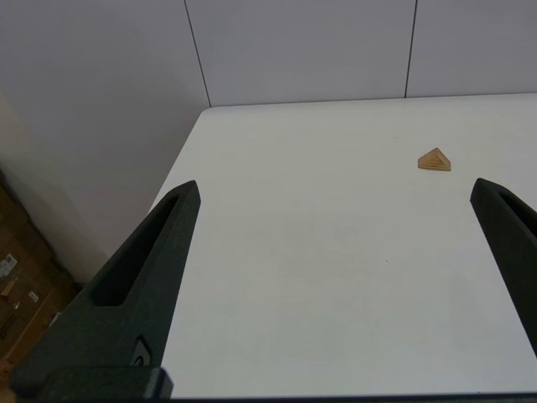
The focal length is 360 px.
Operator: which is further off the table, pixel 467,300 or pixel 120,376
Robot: pixel 120,376
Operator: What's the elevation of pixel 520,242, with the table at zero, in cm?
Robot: 25.2 cm
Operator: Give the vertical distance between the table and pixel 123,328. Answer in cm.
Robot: 26.2 cm
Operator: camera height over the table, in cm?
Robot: 32.3 cm
